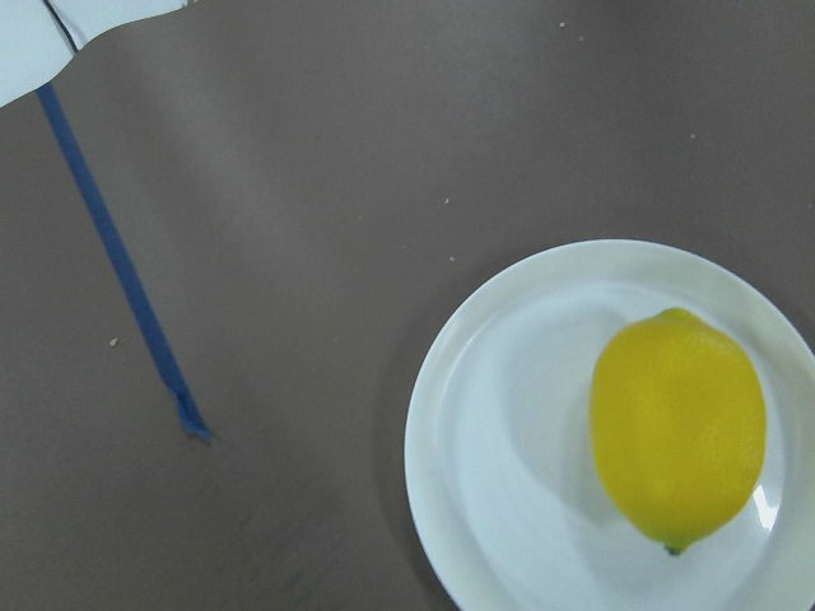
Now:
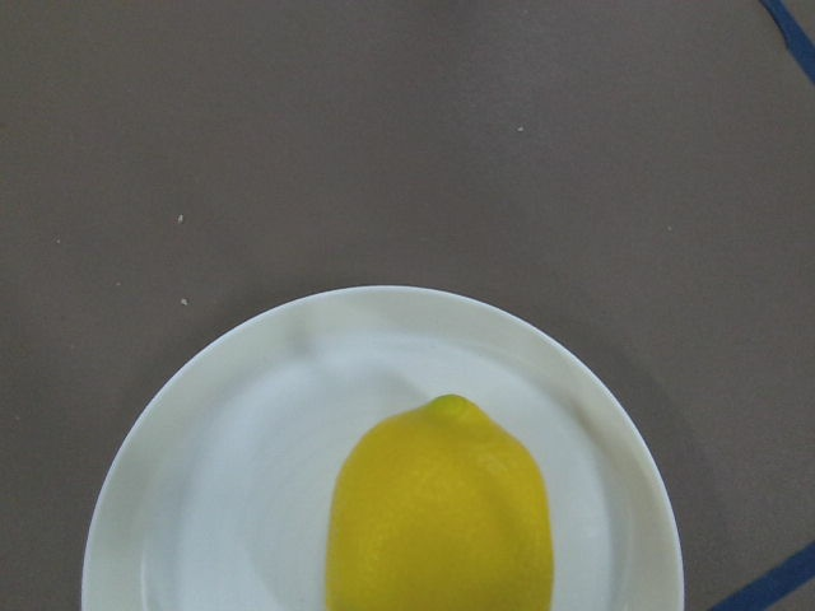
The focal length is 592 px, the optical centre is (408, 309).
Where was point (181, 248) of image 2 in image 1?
[447, 222]
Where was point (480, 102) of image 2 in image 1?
[662, 116]
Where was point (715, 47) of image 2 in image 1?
out of view
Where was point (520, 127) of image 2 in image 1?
[693, 133]
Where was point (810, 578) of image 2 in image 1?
out of view
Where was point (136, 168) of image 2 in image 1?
[413, 167]
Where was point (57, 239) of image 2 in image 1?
[359, 216]
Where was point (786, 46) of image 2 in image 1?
out of view
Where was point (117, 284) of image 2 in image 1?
[403, 247]
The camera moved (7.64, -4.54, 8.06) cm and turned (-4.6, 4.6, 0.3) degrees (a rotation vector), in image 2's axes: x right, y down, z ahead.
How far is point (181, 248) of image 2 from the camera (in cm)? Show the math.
In image 1: (447, 222)
Lens distortion: small
Without the rotation = (447, 222) rotated by (4.6, -4.6, -0.3) degrees = (399, 173)
Parallax in x = 399 - 181 = 218 px
Pixels from centre = 399 - 408 = -9 px
Depth = (focal length · move right - pixels from centre · move ahead) / parallax = (592 · 7.64 - (-9) · 8.06) / 218 = (4522.88 - (-72.54)) / 218 = 4595.42 / 218 = 21.1 cm
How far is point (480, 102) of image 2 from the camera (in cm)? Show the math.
In image 1: (662, 116)
Lens distortion: small
Without the rotation = (662, 116) rotated by (4.6, -4.6, -0.3) degrees = (613, 68)
Parallax in x = 613 - 480 = 133 px
Pixels from centre = 613 - 408 = 205 px
Depth = (focal length · move right - pixels from centre · move ahead) / parallax = (592 · 7.64 - 205 · 8.06) / 133 = (4522.88 - 1652.3) / 133 = 2870.58 / 133 = 21.6 cm
